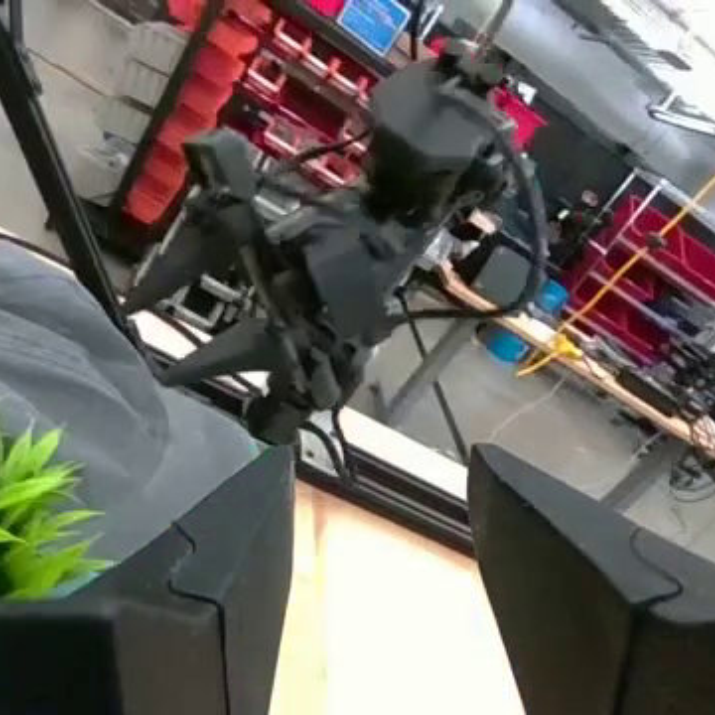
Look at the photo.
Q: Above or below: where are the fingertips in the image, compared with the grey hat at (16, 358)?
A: below
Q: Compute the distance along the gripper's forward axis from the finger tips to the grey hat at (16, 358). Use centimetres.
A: 22.6
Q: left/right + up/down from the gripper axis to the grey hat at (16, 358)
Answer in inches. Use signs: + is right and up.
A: -6.7, -2.5
